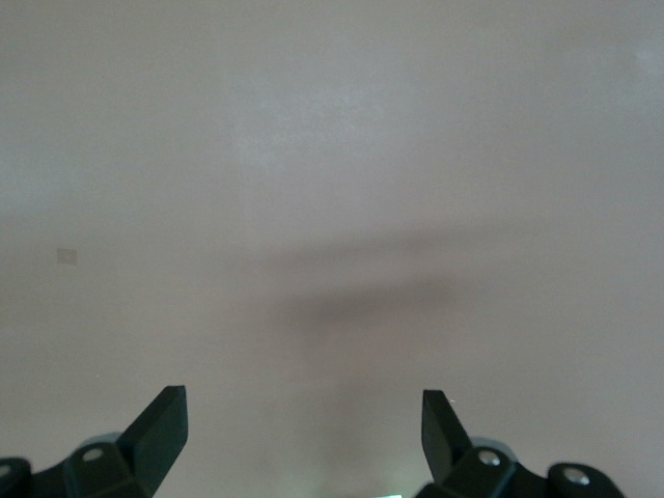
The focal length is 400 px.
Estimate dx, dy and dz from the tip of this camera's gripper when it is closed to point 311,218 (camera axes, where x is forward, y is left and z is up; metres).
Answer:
(0.408, 0.022, 0.106)

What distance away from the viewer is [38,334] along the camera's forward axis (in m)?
0.610

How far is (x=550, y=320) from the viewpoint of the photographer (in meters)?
0.596

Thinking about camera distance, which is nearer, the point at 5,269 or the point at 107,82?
the point at 107,82

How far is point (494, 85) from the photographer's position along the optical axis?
1.756 feet

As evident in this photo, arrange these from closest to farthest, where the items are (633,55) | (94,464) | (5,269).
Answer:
(94,464), (633,55), (5,269)

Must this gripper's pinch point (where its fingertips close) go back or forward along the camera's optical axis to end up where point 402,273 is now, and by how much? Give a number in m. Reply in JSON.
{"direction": "forward", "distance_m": 0.421}

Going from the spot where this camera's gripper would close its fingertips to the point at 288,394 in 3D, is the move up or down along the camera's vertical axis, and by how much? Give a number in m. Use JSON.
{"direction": "down", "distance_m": 0.165}

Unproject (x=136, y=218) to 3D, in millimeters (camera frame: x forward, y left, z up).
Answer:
(575, 285, 46)

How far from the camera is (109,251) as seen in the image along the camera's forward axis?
23.01 inches

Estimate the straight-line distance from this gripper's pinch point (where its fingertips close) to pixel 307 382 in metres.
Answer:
0.479

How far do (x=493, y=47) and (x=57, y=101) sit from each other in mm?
594

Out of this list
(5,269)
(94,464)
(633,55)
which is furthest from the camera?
(5,269)

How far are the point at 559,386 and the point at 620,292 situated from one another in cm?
16.9

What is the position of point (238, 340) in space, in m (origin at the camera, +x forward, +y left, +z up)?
(0.608, 0.146, -0.137)

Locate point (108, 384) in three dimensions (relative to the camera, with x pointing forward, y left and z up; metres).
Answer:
(0.624, 0.355, -0.210)

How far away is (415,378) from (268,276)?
27.4 cm

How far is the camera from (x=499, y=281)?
586 mm

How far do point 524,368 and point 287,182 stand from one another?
0.454 meters

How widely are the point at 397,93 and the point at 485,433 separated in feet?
1.746

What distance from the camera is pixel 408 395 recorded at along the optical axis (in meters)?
0.622

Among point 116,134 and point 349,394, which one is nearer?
point 116,134

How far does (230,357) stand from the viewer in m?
0.613

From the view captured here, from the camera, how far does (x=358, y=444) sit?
0.639 m

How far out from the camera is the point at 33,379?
62.3 centimetres

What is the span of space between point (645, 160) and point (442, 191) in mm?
283
